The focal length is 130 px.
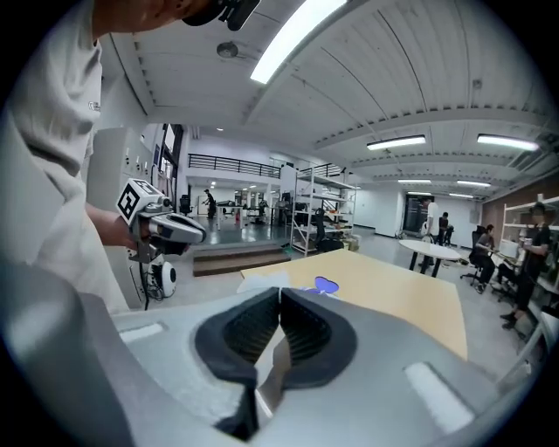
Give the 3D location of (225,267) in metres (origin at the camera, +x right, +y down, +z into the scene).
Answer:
(-0.943, 0.784, 2.077)

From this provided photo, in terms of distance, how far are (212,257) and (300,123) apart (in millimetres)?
3296

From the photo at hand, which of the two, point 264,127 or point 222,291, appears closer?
point 222,291

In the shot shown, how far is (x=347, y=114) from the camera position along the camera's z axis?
1903 mm

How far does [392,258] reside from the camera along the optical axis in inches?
120.50

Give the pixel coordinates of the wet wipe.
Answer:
(264, 281)

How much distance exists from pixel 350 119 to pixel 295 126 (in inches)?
47.00

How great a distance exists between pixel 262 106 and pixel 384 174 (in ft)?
18.97

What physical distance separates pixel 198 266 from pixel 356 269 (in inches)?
88.78

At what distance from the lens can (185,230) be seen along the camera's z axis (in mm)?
222

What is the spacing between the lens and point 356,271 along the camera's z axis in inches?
31.37

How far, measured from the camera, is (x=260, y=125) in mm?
2506

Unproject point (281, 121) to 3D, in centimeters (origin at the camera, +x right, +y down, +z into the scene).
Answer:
(1.2, -216.2, 244.1)

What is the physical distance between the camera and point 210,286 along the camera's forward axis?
1.66 meters

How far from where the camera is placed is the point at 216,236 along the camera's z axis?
3.23 metres

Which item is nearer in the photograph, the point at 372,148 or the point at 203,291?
the point at 203,291

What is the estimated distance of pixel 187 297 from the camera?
1.33m
